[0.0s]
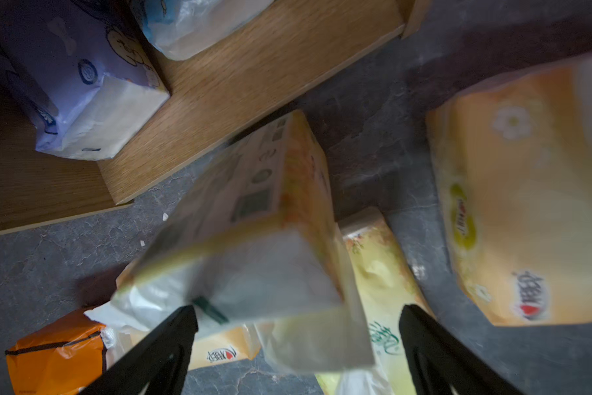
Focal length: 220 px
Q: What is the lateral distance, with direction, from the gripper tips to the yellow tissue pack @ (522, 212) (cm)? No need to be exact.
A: 11 right
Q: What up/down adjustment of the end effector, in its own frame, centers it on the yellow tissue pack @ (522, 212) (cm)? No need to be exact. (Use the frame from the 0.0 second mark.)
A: 3 up
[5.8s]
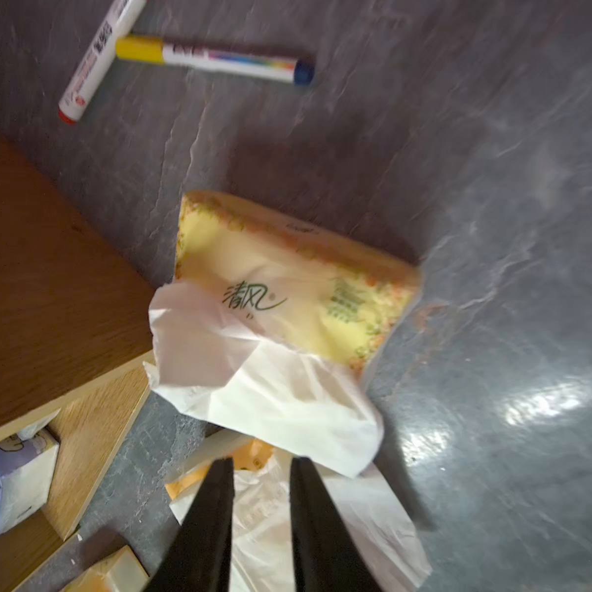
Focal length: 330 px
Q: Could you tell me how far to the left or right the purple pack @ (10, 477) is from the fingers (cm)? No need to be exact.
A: 22 left
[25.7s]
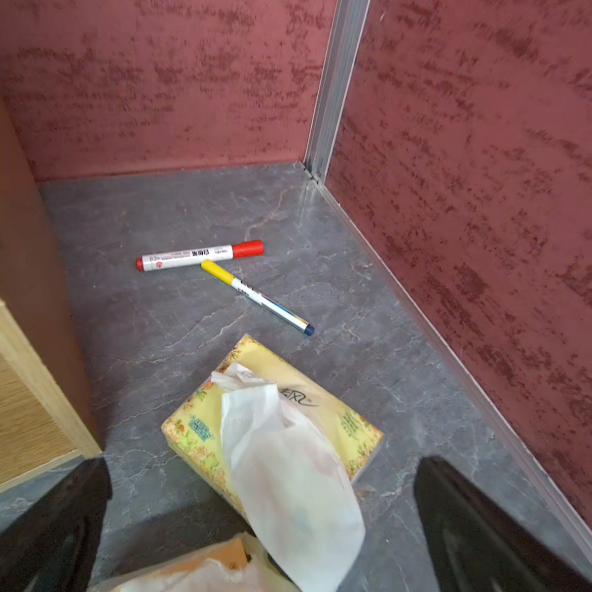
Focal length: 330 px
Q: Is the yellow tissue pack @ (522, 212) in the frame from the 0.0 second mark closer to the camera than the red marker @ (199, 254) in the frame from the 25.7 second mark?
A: Yes.
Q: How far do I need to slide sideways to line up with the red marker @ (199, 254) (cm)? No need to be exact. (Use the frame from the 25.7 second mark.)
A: 7 left
